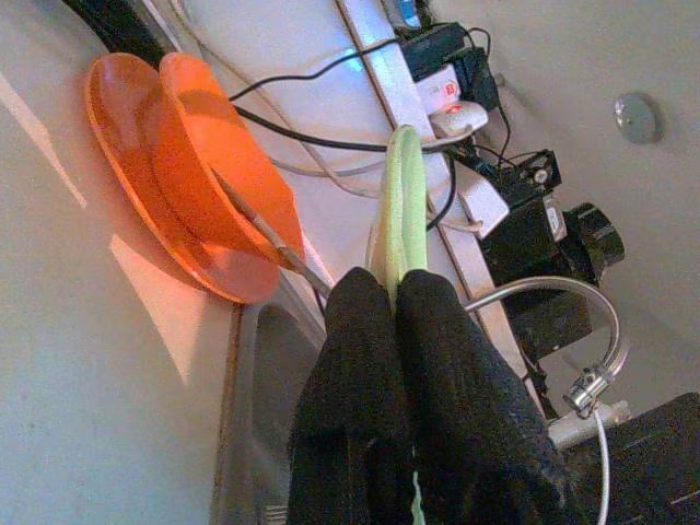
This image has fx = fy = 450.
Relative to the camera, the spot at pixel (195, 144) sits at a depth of 0.27 m.
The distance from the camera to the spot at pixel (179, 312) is 0.26 m.
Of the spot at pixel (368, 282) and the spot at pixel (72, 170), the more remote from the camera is the spot at pixel (72, 170).
